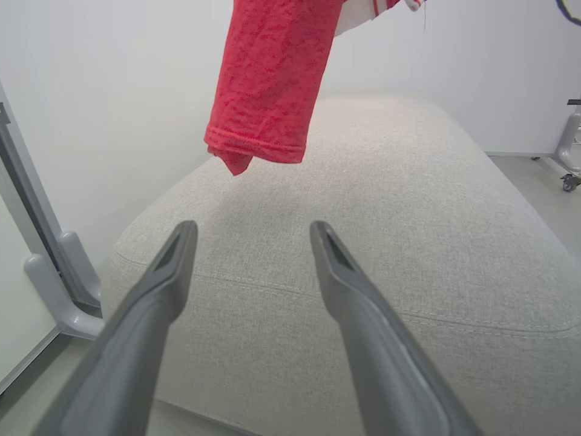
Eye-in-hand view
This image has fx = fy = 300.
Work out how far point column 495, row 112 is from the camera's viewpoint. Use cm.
About 114.4 cm from the camera.
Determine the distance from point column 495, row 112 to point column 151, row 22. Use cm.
Just about 122.0 cm.
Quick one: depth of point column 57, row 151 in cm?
Approximately 52.1 cm.
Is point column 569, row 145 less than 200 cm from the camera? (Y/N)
Y
